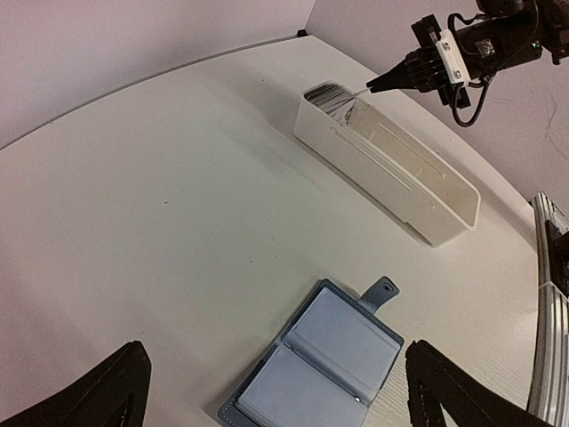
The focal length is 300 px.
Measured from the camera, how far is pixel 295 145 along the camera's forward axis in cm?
39.1

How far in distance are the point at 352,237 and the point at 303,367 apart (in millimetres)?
159

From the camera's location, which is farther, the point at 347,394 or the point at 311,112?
the point at 311,112

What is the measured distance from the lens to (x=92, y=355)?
18.2 centimetres

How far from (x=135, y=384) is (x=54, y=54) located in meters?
0.37

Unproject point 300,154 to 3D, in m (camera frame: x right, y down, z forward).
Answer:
(0.030, -0.069, 0.383)

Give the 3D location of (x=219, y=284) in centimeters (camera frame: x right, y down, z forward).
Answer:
(-4.9, 6.5, 25.2)

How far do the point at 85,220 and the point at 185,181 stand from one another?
11.0cm

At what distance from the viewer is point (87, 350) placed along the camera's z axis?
0.599 feet

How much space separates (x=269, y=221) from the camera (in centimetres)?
30.7

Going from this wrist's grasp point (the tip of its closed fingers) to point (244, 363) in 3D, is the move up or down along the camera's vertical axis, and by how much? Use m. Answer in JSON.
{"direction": "down", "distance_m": 0.069}

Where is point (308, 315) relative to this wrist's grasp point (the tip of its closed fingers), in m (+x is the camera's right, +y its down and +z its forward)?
(0.027, 0.039, 0.156)

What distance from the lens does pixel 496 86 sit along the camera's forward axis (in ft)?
1.69

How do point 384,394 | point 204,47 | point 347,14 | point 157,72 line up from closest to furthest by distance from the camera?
point 384,394, point 157,72, point 204,47, point 347,14

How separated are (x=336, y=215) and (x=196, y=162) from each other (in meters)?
0.17

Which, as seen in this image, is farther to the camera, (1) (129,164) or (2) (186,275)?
(1) (129,164)

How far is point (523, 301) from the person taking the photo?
0.36m

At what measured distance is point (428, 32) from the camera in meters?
0.24

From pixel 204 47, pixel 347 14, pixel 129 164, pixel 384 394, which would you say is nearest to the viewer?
pixel 384 394

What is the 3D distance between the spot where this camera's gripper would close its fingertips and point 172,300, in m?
0.16

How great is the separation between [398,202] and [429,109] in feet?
1.37

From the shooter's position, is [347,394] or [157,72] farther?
[157,72]

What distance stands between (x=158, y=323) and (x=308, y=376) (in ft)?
0.41

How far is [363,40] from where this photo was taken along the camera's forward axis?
25.39 inches

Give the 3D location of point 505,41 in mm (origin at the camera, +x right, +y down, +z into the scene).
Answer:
(235, -171, 216)

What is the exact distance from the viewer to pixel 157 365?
196 mm

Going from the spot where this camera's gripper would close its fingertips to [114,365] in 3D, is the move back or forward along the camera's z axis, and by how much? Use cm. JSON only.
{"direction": "back", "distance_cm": 1.9}
